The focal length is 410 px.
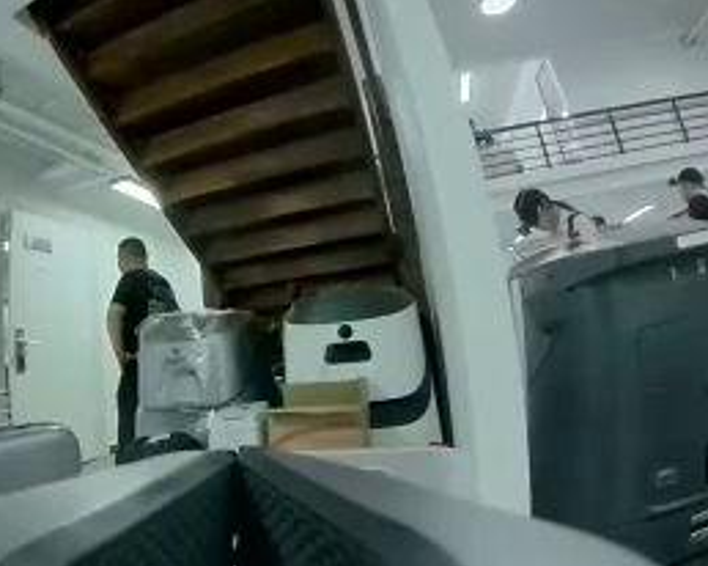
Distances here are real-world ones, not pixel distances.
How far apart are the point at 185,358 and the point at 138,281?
28.76 inches

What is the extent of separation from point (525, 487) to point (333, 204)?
1.771m

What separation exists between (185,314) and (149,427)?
54.2 centimetres

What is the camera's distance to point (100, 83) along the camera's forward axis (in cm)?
160.7

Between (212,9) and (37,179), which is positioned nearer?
(212,9)

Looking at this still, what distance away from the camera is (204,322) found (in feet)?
5.663

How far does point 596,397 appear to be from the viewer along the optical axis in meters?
0.878

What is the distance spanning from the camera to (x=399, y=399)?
4.770 ft

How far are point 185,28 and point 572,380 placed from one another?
181.4cm

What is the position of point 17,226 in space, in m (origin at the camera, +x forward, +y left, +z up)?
(2.321, 2.382, 0.378)

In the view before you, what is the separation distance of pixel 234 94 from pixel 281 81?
240 millimetres

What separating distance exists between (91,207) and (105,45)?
6.928ft

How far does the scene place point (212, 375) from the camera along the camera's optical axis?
1.673m

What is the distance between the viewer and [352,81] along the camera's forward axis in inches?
67.35

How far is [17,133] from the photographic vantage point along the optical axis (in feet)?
5.902

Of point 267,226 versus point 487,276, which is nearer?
point 487,276

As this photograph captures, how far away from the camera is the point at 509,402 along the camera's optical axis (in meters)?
0.750

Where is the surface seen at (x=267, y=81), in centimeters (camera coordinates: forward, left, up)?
(175.3, 36.8, 93.3)

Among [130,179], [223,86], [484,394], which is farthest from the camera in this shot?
[130,179]

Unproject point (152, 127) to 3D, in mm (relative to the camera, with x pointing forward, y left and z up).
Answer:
(1880, 1022, 811)

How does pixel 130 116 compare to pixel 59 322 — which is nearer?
pixel 130 116

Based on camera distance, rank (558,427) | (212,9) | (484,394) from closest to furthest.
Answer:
(484,394) < (558,427) < (212,9)

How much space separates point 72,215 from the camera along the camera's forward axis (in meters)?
2.926
